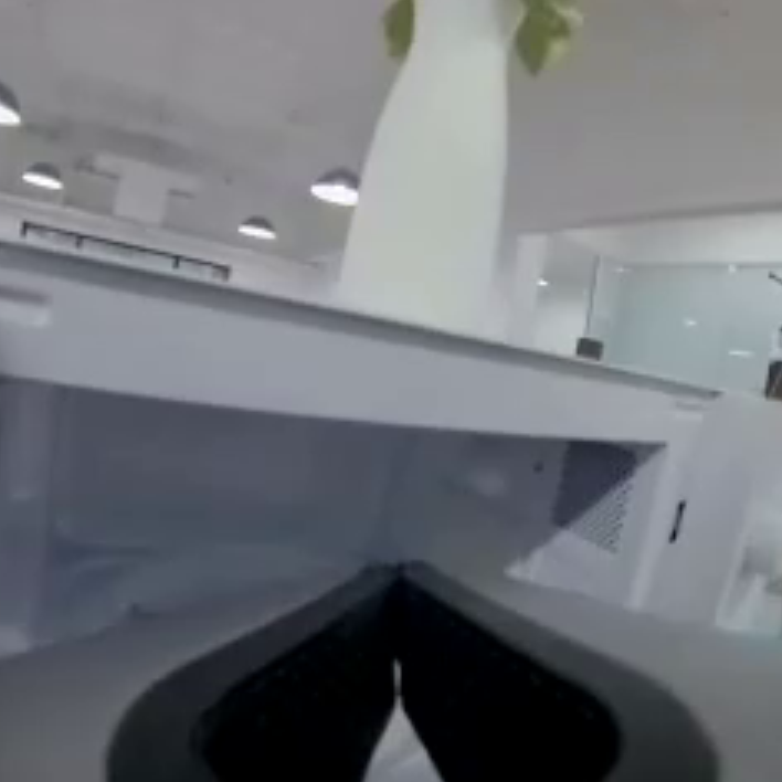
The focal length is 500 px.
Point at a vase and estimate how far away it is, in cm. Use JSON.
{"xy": [425, 230], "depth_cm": 28.0}
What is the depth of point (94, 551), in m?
0.328
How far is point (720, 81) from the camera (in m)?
2.519
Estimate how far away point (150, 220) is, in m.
5.772
